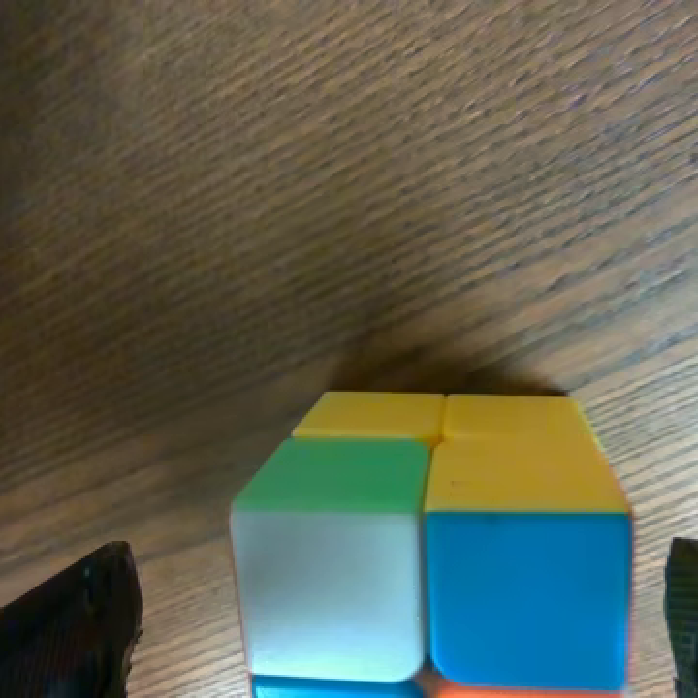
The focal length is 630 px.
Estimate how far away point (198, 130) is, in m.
0.119
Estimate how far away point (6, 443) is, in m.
0.140
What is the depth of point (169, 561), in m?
0.140
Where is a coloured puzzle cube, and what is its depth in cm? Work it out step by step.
Pixel: (433, 524)
Edge pixels: (233, 544), (631, 544)
Apparent size = 631 - 233 = 398 px
True size ~ 4.8 cm
Depth = focal length * true size / apparent size = 630 * 4.8 / 398 = 7.6 cm
